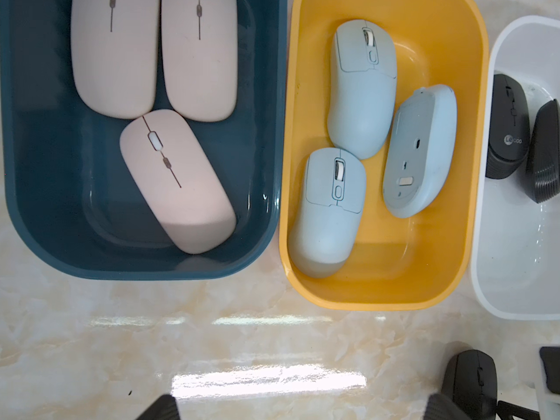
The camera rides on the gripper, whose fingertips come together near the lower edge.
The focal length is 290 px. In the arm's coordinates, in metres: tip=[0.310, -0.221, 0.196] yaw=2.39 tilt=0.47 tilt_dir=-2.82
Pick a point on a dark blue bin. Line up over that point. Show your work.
Dark blue bin: pixel (82, 217)
Spot straight below the gripper: (258, 293)
Gap right in the picture ~ -0.136 m
Gap up in the picture ~ 0.065 m
Picture right, in the arm's axes = (cos(yaw), sin(yaw)) = (cos(2.39), sin(2.39)) = (-0.731, 0.683)
Picture up, in the arm's axes = (-sin(yaw), cos(yaw)) = (-0.683, -0.731)
Move = gap right * picture right + gap up * picture up = -0.136 * (-0.731, 0.683) + 0.065 * (-0.683, -0.731) = (0.055, -0.140) m
Goal = tip + move = (0.310, -0.221) + (0.055, -0.140) = (0.365, -0.361) m
Distance to move = sqrt(0.055**2 + (-0.140)**2) = 0.150 m
Lined up already (within 0.02 m)? 0.150 >= 0.02, so no
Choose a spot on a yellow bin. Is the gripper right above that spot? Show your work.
Yellow bin: pixel (404, 267)
Spot straight below the gripper: (258, 293)
Gap right in the picture ~ 0.148 m
Gap up in the picture ~ 0.020 m
Picture right, in the arm's axes = (cos(yaw), sin(yaw)) = (cos(2.39), sin(2.39)) = (-0.731, 0.683)
Picture up, in the arm's axes = (-sin(yaw), cos(yaw)) = (-0.683, -0.731)
Move = gap right * picture right + gap up * picture up = 0.148 * (-0.731, 0.683) + 0.020 * (-0.683, -0.731) = (-0.122, 0.086) m
Goal = tip + move = (0.310, -0.221) + (-0.122, 0.086) = (0.188, -0.135) m
Distance to move = sqrt((-0.122)**2 + 0.086**2) = 0.149 m
Lined up (within 0.02 m)? 0.149 >= 0.02, so no
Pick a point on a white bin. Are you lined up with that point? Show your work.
White bin: pixel (544, 248)
Spot straight below the gripper: (258, 293)
Gap right in the picture ~ 0.327 m
Gap up in the picture ~ 0.034 m
Picture right, in the arm's axes = (cos(yaw), sin(yaw)) = (cos(2.39), sin(2.39)) = (-0.731, 0.683)
Picture up, in the arm's axes = (-sin(yaw), cos(yaw)) = (-0.683, -0.731)
Move = gap right * picture right + gap up * picture up = 0.327 * (-0.731, 0.683) + 0.034 * (-0.683, -0.731) = (-0.262, 0.198) m
Goal = tip + move = (0.310, -0.221) + (-0.262, 0.198) = (0.048, -0.023) m
Distance to move = sqrt((-0.262)**2 + 0.198**2) = 0.328 m
Lined up (within 0.02 m)? 0.328 >= 0.02, so no
